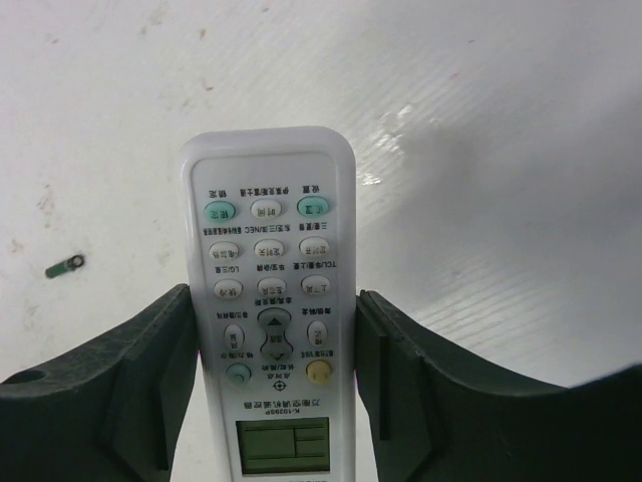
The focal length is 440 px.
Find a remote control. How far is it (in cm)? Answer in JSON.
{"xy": [268, 180], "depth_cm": 11.5}
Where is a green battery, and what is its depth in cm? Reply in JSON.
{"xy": [73, 263], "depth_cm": 34.6}
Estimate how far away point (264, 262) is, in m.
0.122
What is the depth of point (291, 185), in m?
0.115
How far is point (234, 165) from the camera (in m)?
0.114
